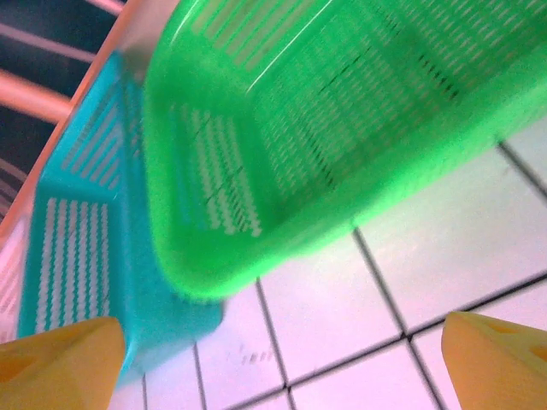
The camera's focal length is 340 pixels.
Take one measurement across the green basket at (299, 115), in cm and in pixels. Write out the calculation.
Physical span ≈ 23.8 cm
Edges: (145, 149), (485, 149)
Span in the image = 485 - 145 = 340 px
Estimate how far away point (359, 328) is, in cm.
21.9
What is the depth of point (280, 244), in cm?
15.1
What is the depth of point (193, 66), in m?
0.314
